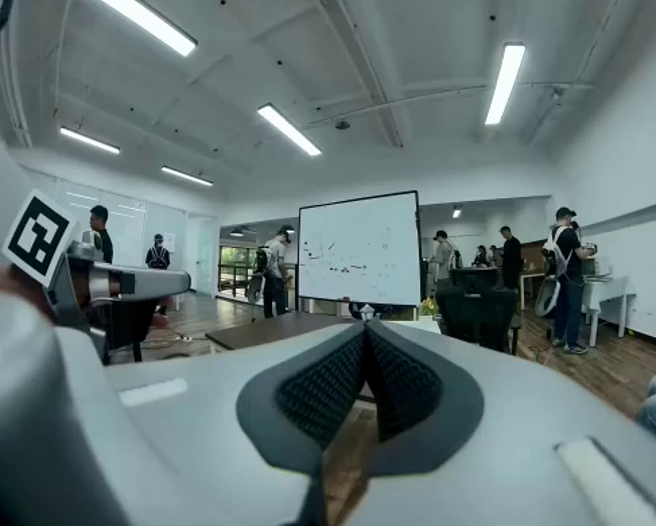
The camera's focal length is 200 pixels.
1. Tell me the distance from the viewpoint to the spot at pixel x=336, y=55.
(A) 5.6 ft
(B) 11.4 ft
A
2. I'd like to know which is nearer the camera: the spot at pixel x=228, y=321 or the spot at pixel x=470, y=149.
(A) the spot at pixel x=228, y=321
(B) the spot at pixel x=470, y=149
B
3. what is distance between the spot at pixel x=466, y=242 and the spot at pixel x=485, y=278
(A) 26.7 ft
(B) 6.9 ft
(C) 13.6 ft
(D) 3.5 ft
C
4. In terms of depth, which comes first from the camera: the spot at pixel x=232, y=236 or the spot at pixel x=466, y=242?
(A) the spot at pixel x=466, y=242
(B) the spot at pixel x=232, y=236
A
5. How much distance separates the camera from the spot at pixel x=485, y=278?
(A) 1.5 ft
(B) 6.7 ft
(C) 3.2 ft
C
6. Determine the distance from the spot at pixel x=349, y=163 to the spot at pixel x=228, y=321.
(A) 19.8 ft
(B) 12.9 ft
B
